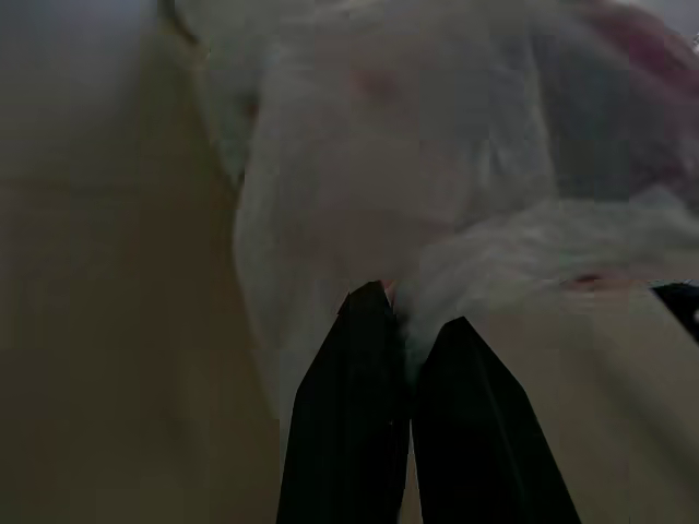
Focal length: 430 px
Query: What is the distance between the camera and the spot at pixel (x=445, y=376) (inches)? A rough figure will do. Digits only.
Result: 3
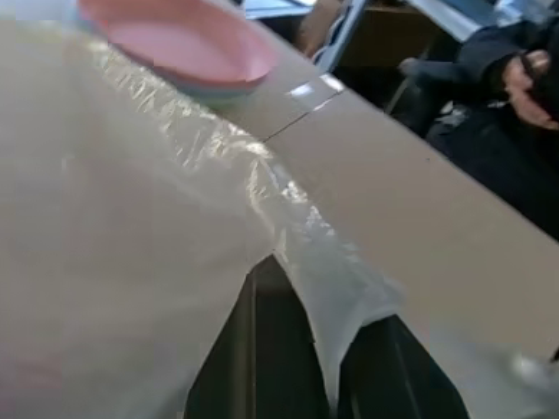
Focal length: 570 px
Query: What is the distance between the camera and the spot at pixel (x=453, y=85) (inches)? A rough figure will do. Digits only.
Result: 42
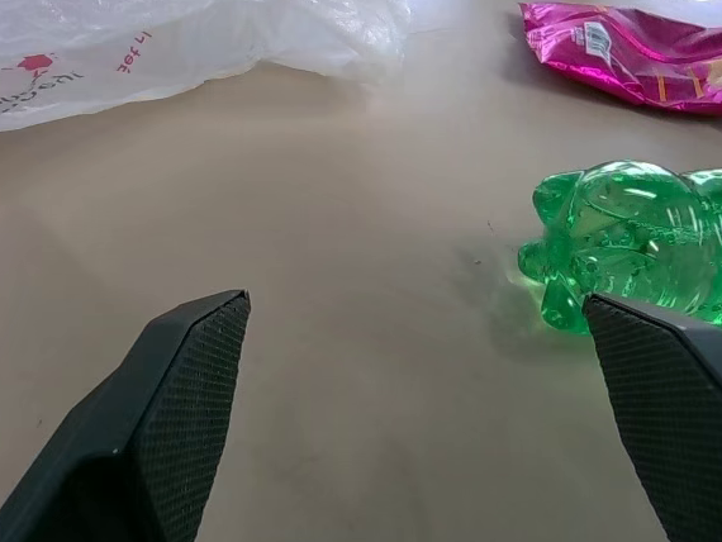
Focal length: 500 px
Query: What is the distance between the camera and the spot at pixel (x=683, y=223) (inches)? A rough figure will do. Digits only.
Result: 6
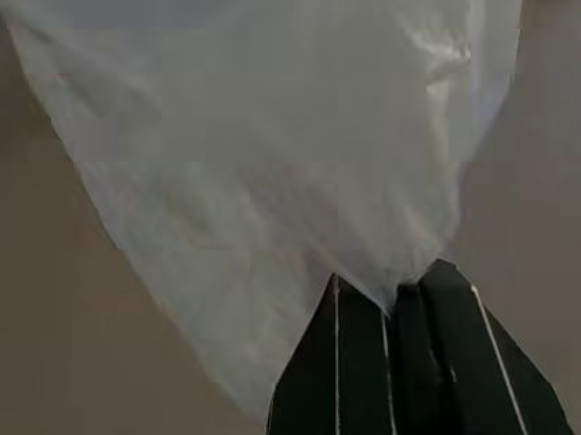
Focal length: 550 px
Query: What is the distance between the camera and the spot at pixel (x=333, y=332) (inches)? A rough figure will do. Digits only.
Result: 3
